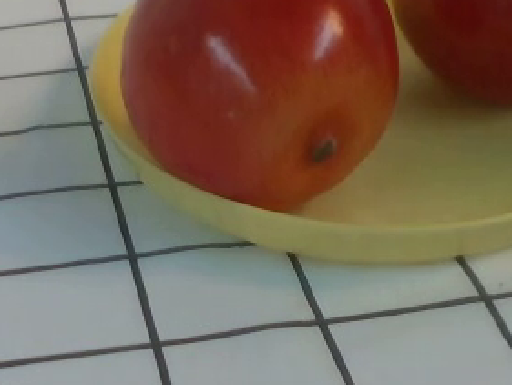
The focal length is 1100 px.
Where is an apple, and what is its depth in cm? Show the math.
Pixel: (259, 75)
Endpoints: (129, 17), (394, 105)
Size in pixels = √((394 - 129)² + (105 - 17)²) = 279 px
Actual size ≈ 7.8 cm
Distance = focal length · actual size / size in pixels = 1100 · 7.8 / 279 = 30.8 cm
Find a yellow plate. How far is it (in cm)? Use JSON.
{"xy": [461, 179], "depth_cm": 34.2}
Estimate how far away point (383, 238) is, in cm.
30.1
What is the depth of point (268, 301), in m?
0.31
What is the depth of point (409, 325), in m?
0.30
